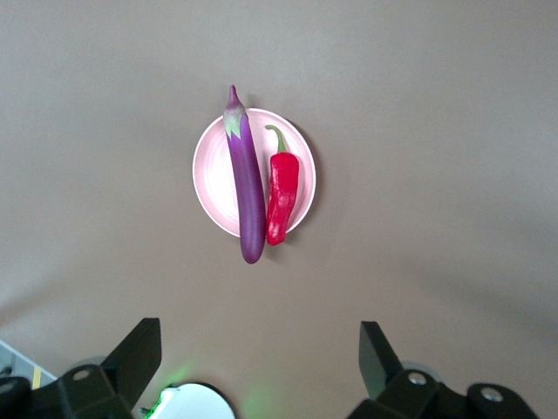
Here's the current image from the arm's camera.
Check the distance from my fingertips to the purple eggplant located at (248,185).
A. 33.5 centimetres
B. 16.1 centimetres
A

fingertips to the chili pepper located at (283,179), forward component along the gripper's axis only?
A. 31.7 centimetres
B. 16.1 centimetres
A

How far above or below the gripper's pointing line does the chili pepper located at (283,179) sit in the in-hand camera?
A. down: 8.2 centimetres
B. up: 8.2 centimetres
B

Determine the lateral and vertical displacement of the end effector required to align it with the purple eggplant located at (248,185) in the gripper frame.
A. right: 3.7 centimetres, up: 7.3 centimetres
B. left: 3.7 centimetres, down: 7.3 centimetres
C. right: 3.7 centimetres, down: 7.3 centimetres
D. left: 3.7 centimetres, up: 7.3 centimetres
D

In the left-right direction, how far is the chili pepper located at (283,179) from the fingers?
Right: 1.3 centimetres.

